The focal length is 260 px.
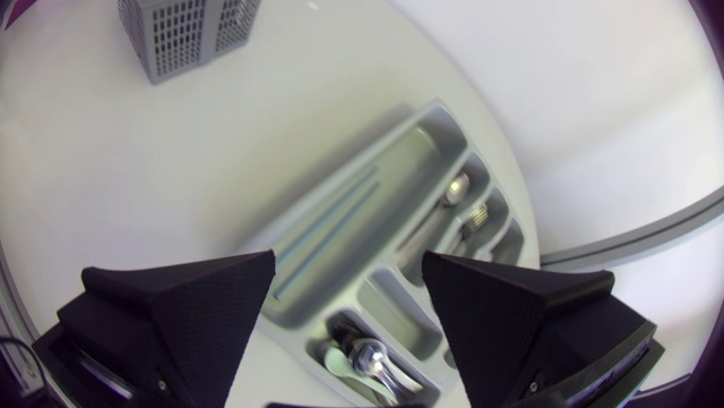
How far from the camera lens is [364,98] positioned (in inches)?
13.92

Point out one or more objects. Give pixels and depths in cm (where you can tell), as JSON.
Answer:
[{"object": "tray", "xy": [338, 231], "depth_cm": 26.8}, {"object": "basket", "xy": [186, 33], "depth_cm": 18.3}, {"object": "fork", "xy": [475, 215]}]

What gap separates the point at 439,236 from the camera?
12.31 inches

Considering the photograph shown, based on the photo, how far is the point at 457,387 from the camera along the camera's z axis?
0.276m

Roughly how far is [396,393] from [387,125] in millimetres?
352

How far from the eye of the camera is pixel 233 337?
2.66 inches

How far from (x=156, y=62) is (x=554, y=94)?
746 millimetres

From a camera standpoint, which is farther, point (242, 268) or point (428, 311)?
point (428, 311)

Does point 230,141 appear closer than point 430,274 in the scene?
No

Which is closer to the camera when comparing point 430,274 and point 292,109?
point 430,274

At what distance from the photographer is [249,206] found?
233mm

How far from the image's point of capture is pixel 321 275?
0.798ft

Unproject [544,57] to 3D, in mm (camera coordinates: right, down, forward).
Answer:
(444, -307, 407)

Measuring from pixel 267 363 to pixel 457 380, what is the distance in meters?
0.221

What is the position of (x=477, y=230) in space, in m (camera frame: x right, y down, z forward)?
(0.196, 0.061, 0.363)

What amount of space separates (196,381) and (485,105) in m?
0.695

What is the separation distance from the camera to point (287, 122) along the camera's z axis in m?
0.281

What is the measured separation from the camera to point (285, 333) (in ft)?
0.590
